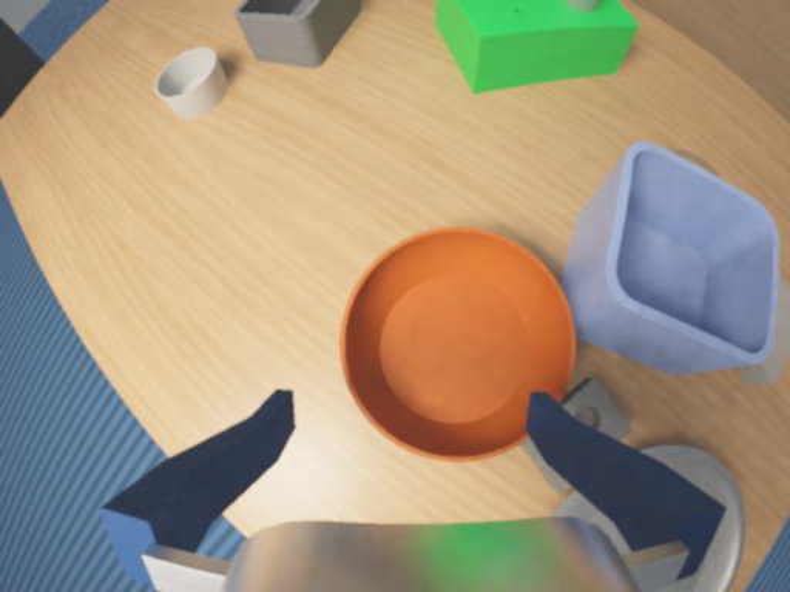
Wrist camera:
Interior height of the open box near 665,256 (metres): 0.079
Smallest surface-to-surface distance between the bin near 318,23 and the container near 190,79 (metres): 0.031
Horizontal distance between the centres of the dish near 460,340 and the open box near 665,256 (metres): 0.144
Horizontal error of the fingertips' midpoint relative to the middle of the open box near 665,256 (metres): 0.181
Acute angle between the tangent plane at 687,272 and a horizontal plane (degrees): 0
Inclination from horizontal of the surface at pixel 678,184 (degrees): 90
